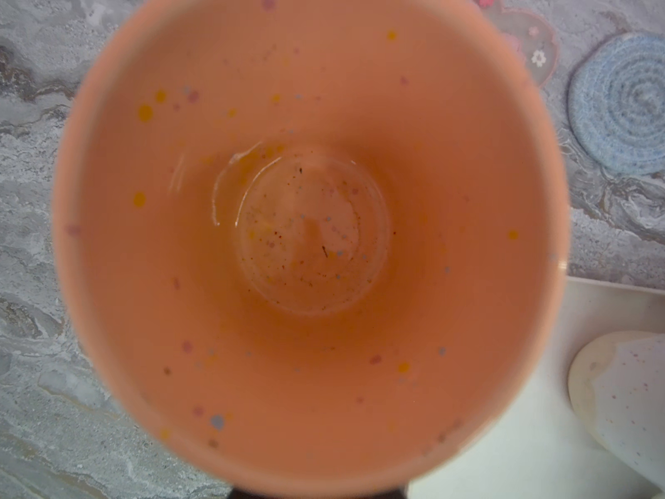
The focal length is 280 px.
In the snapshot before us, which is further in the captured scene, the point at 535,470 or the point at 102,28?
the point at 535,470

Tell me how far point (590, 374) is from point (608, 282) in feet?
0.219

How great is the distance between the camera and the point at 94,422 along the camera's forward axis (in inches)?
8.36

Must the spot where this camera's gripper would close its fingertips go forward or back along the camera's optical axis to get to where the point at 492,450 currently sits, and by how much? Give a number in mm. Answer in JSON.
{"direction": "forward", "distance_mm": 139}

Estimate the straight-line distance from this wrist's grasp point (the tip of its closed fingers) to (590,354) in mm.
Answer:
236

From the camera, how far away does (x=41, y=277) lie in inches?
8.16

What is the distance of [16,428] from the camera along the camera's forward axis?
20.8 cm

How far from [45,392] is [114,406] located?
0.055 metres

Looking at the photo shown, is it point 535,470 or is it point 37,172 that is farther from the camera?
point 535,470

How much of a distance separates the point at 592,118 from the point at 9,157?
462mm

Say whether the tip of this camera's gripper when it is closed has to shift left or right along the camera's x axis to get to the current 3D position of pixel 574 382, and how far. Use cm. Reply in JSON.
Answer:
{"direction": "right", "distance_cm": 18.9}

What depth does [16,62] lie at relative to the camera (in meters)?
0.203

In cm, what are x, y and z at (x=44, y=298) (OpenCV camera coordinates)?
(-22.8, 3.6, 20.8)

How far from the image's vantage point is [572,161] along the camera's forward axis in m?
0.239

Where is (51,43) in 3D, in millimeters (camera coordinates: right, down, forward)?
(-223, -152, 205)

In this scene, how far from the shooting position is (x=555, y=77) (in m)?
0.236

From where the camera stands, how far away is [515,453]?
0.773 feet

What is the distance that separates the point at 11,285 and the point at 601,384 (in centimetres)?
44.1

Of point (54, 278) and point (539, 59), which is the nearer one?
point (54, 278)

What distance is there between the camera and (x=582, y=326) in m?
0.238

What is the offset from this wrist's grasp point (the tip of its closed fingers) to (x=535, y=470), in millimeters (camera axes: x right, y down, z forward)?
(169, 116, 142)

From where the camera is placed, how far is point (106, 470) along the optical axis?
0.214 metres

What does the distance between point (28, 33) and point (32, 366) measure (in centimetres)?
24.6

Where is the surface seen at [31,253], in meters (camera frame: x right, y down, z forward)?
(-0.238, 0.003, 0.206)

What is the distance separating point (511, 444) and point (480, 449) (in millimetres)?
26
